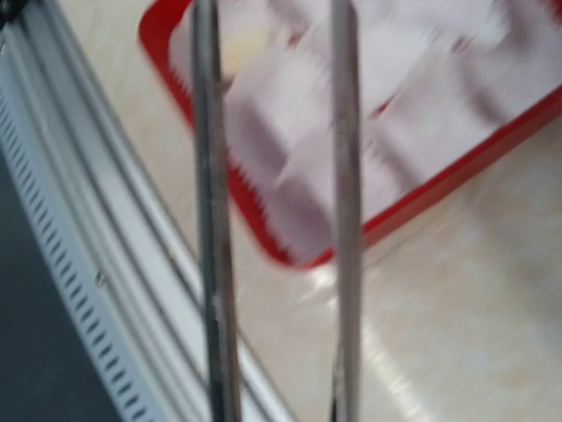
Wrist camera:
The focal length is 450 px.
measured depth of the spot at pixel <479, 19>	0.20m
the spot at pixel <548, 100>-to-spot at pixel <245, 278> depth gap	0.12m
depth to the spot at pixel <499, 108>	0.20m
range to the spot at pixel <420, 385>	0.23m
